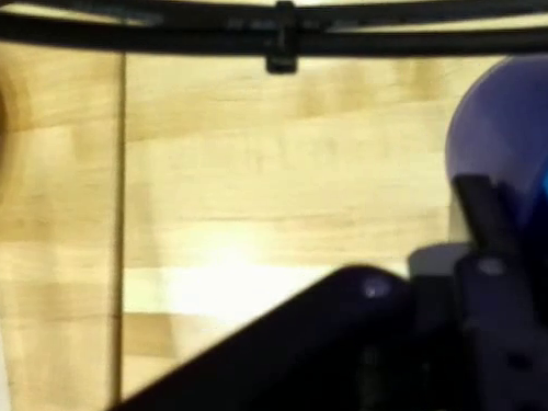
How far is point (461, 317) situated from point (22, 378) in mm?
515

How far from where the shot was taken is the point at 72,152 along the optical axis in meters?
0.558

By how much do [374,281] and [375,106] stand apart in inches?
11.84

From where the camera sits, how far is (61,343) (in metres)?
0.553

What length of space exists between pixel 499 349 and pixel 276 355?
0.028 meters

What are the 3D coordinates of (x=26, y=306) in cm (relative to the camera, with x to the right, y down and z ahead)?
(-16.7, 6.8, 57.7)

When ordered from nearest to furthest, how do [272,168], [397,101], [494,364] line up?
[494,364] → [397,101] → [272,168]

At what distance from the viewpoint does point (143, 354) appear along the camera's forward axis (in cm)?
50.7

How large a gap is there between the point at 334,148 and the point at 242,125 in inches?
2.64

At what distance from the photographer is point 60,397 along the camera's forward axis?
21.68 inches

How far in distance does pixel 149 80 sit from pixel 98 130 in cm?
5.4

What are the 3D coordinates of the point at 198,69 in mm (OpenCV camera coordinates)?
(-45, -83, 490)

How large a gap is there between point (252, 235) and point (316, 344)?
35.5cm

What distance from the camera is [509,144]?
168 mm

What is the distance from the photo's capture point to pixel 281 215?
0.447 m

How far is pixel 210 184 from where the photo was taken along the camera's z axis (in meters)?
0.480

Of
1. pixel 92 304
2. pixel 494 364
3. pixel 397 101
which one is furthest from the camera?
pixel 92 304

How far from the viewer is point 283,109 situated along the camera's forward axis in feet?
1.469

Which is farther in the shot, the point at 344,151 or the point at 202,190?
the point at 202,190

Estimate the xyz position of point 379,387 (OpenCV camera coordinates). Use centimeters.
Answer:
(1.6, 2.7, 12.1)

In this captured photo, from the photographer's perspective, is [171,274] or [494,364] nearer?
[494,364]

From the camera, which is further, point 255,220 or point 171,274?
point 171,274

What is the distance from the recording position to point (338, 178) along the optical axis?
0.424m
